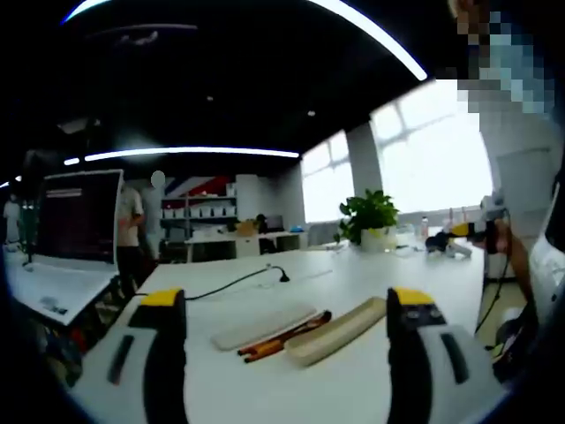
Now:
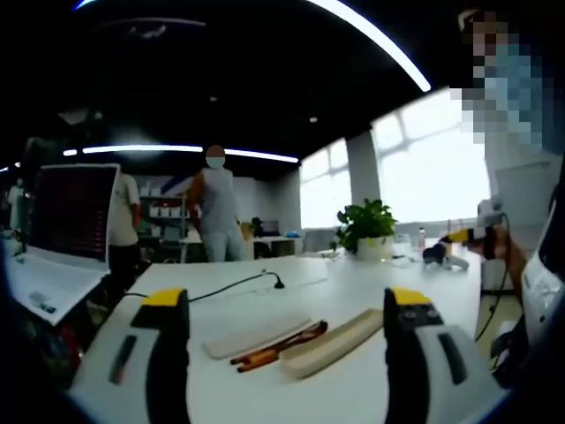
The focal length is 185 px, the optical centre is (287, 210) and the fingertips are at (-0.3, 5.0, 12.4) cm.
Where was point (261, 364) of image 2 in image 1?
[268, 354]
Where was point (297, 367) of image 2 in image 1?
[301, 355]
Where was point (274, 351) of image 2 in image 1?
[279, 341]
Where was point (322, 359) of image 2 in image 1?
[327, 347]
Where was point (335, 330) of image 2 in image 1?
[338, 319]
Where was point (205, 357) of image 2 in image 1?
[213, 349]
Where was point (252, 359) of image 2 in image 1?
[258, 350]
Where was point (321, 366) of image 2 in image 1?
[326, 353]
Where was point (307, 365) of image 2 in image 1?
[312, 353]
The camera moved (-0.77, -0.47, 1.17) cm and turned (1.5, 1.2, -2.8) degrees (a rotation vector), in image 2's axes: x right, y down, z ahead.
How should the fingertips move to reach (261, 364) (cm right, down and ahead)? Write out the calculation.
Match in image 1: (268, 354)
Lens distortion: too large to triangulate
Estimated depth ≈ 20.8 cm
Right of the camera ≈ -4.0 cm
Down from the camera ≈ 23.7 cm
Offset = (right, down, depth) − fingertips = (-4.0, 23.7, 20.8) − (-0.3, 5.0, 12.4) = (-3.7, 18.7, 8.4) cm
Is that point where the fingertips would close? no
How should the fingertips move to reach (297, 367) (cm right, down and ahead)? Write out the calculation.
Match in image 1: (301, 355)
Lens distortion: too large to triangulate
Estimated depth ≈ 20.2 cm
Right of the camera ≈ 1.4 cm
Down from the camera ≈ 23.4 cm
Offset = (right, down, depth) − fingertips = (1.4, 23.4, 20.2) − (-0.3, 5.0, 12.4) = (1.7, 18.4, 7.8) cm
Is that point where the fingertips would close? no
